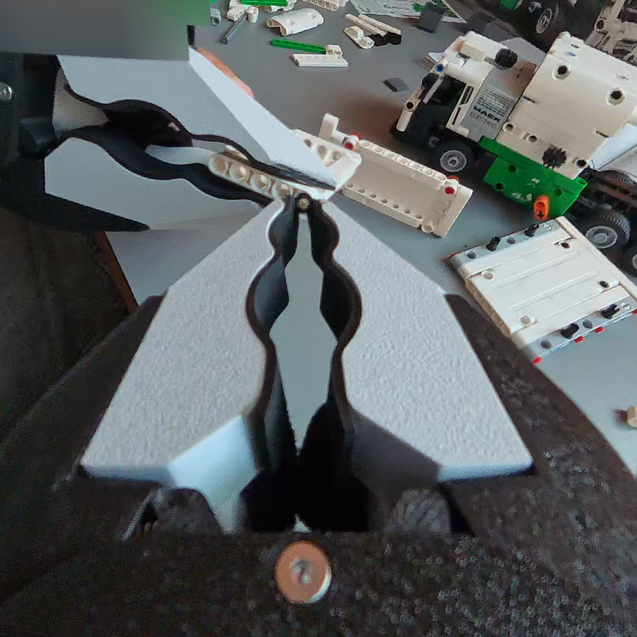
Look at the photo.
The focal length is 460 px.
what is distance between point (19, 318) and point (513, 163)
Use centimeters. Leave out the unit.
35.9

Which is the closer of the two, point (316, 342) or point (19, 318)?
point (316, 342)

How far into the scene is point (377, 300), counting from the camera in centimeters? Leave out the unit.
9.5

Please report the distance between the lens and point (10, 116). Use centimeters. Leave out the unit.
14.6

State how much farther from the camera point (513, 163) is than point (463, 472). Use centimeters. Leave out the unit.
22.7

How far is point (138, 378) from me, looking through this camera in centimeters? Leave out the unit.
7.9

